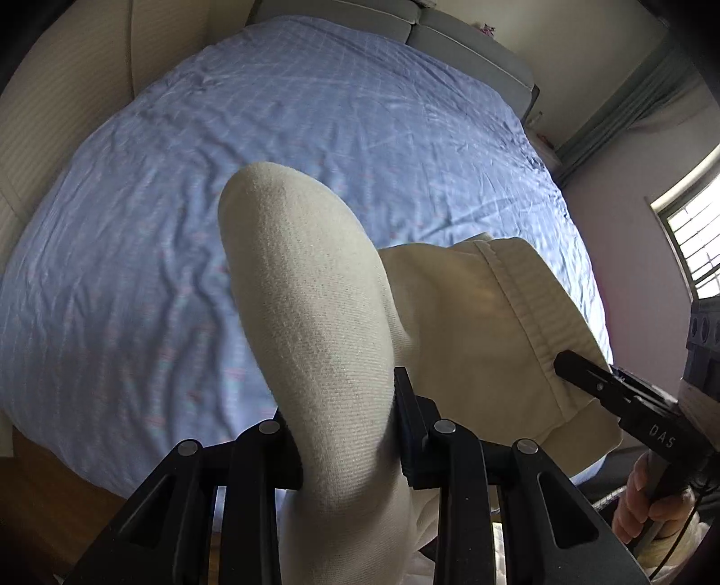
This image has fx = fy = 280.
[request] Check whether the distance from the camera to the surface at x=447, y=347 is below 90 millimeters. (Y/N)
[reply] N
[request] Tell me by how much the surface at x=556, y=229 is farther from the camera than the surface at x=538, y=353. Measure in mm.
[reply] 604 millimeters
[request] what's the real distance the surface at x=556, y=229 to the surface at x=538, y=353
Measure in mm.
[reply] 887 millimeters
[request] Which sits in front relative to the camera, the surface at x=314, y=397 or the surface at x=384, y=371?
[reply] The surface at x=314, y=397
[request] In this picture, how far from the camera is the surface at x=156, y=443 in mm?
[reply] 244 millimeters
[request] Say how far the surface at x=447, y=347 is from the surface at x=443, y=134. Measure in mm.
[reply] 779 millimeters
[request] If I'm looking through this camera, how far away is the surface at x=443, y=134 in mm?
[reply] 691 millimeters
